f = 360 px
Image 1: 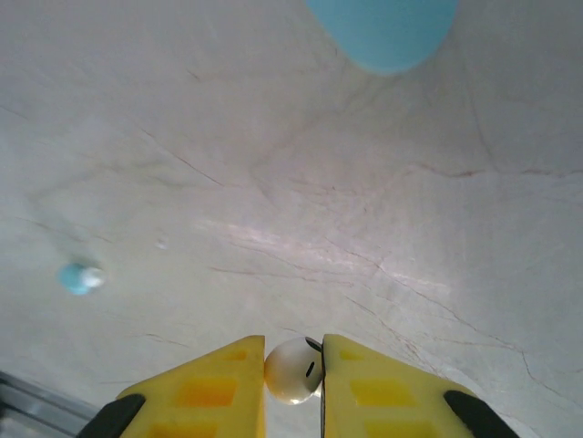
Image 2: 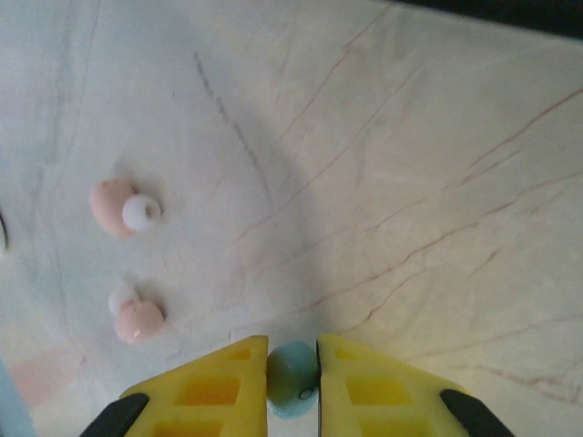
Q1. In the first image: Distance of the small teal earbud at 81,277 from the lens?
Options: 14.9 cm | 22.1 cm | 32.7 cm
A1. 22.1 cm

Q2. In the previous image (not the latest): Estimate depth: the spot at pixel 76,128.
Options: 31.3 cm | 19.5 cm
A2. 19.5 cm

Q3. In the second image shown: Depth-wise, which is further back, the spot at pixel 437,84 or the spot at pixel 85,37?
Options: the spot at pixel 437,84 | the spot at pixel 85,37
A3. the spot at pixel 85,37

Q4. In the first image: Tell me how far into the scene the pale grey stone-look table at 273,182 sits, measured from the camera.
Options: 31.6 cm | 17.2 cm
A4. 17.2 cm

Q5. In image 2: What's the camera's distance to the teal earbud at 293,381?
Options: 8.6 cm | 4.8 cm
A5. 8.6 cm

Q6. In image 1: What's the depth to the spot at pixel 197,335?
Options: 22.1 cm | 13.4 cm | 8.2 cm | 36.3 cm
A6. 22.1 cm

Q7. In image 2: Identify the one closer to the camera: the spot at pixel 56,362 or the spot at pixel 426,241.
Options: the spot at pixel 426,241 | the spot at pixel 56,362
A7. the spot at pixel 426,241

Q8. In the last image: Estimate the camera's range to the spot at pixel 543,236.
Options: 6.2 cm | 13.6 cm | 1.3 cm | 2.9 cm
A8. 6.2 cm

